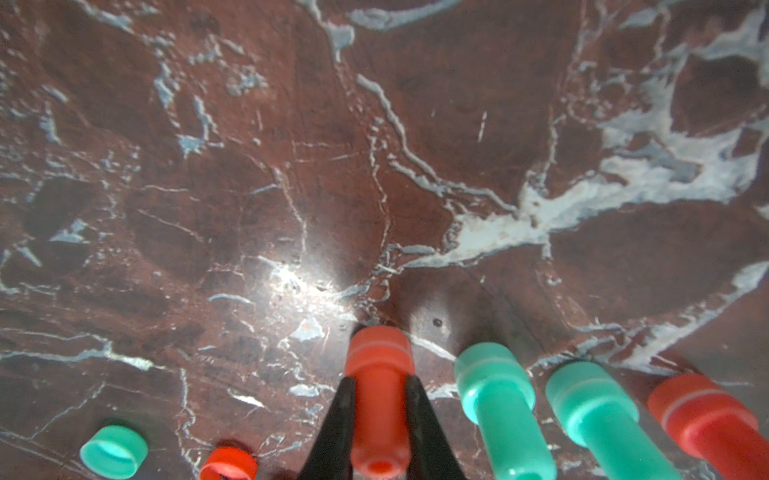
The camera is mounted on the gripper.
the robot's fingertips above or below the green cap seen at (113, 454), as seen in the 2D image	Above.
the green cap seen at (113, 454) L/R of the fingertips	Left.
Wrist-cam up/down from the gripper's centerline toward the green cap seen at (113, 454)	Down.
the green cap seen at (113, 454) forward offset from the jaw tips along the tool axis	1.1 centimetres.
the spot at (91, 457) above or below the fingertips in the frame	Below.
